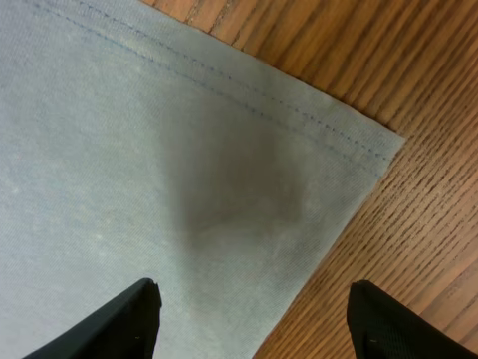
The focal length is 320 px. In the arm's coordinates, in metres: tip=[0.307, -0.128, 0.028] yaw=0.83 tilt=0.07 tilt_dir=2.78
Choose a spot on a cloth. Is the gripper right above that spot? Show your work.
Cloth: pixel (146, 159)
Where the gripper would land: (255, 234)
Offset right in the picture ≈ -0.040 m
Offset up in the picture ≈ 0.030 m
Picture right, in the arm's axes = (cos(yaw), sin(yaw)) = (cos(0.83), sin(0.83)) = (0.675, 0.738)
Picture up, in the arm's axes = (-sin(yaw), cos(yaw)) = (-0.738, 0.675)
Move = offset right × picture right + offset up × picture up = -0.040 × (0.675, 0.738) + 0.030 × (-0.738, 0.675) = (-0.049, -0.009) m
New position = tip + move = (0.307, -0.128) + (-0.049, -0.009) = (0.258, -0.137) m
Distance to move = √((-0.049)² + (-0.009)²) = 0.050 m
Lined up (within 0.02 m)? 0.050 ≥ 0.02, so no
